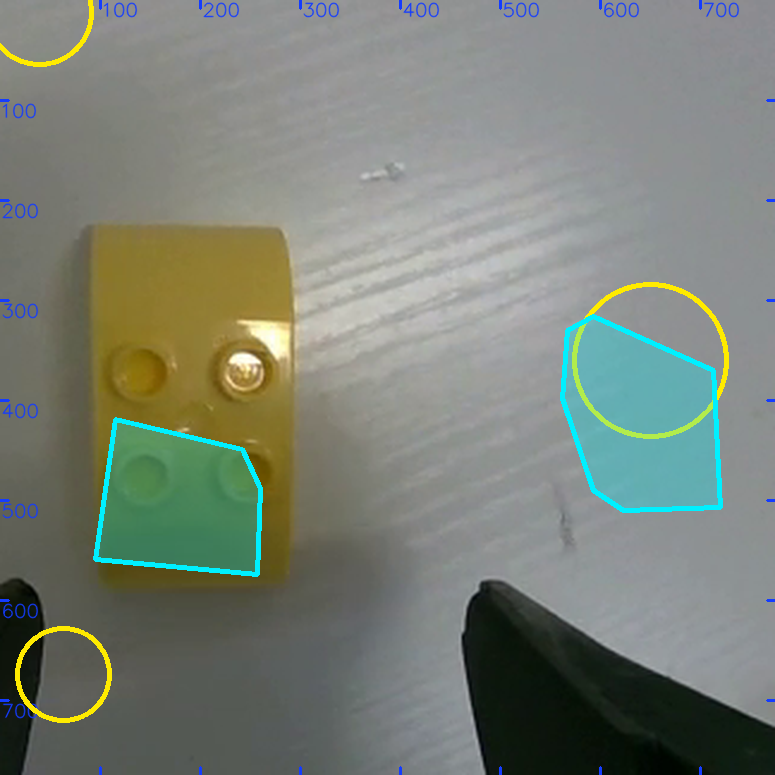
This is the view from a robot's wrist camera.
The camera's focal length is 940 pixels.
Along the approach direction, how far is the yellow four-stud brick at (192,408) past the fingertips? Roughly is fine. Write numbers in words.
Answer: two centimetres
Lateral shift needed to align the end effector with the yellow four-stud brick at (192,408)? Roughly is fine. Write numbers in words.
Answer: one centimetre left
